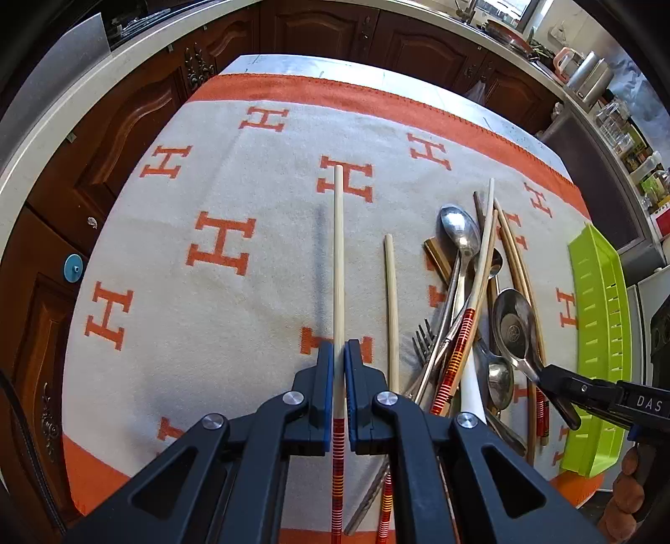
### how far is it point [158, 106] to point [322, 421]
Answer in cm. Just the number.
52.8

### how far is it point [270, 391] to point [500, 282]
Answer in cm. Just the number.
19.2

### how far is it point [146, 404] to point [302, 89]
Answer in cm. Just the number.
33.5

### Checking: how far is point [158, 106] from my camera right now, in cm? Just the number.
29.8

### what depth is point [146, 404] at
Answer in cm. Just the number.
11.7

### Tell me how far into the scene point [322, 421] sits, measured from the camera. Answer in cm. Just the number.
6.7

